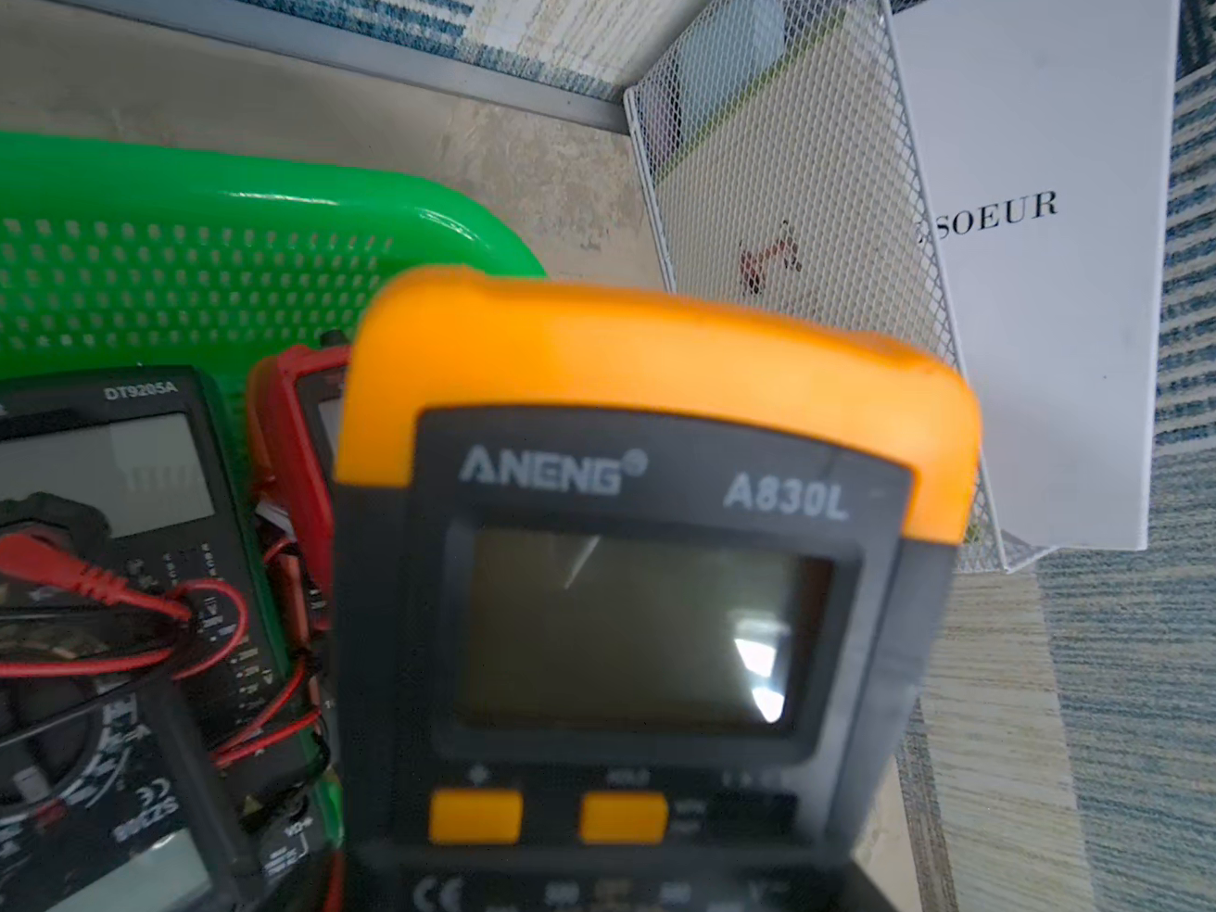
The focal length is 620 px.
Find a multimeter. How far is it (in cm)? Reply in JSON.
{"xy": [655, 496], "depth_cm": 6.0}
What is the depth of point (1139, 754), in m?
0.432
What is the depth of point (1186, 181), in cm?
37.3
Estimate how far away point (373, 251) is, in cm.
24.0
